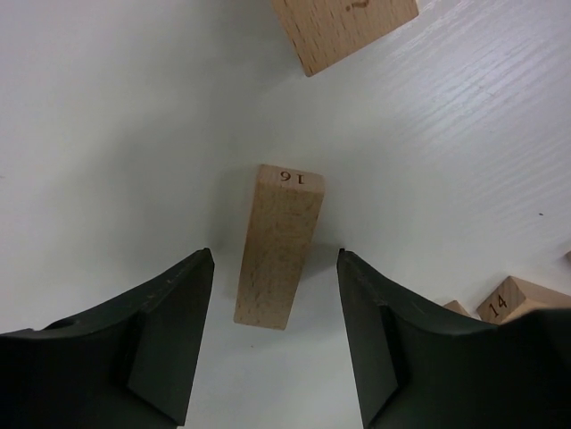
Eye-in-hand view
1. How wide is the wood block @ (288, 196), so I know how far to open the claw? Tell me briefly.
2.4 cm
